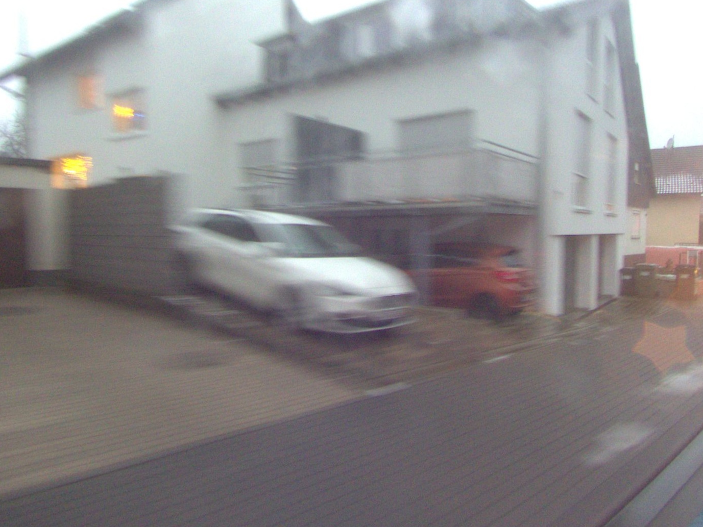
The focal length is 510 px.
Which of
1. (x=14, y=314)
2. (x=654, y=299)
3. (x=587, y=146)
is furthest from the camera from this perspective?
(x=654, y=299)

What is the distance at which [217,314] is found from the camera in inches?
275

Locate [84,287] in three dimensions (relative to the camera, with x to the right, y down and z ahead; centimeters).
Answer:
(-560, 50, 1030)

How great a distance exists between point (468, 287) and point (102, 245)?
23.9 ft

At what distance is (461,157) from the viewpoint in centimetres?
885

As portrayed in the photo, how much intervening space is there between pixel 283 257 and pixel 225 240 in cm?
139

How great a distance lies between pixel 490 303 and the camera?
948 cm

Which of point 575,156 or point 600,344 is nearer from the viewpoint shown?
point 600,344

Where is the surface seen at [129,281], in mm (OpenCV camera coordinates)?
(-4132, 325, 9211)

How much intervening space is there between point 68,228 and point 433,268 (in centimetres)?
822

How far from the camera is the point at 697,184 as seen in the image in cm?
4300

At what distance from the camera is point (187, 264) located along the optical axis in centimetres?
849

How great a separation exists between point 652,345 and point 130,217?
9.07 m

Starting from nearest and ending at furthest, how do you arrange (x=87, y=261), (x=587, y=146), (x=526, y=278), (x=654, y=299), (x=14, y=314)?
(x=14, y=314), (x=526, y=278), (x=87, y=261), (x=587, y=146), (x=654, y=299)

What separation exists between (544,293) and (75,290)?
9977 mm

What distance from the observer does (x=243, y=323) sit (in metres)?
6.98

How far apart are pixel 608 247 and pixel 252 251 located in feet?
46.3

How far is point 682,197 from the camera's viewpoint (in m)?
43.8

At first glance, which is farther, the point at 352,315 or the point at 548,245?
the point at 548,245

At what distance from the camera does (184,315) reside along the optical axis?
7.71 meters

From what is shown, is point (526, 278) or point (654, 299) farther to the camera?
point (654, 299)

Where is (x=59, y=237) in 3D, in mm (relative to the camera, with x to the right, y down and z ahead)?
(-6733, -568, 11276)

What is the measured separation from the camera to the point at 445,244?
10183 mm
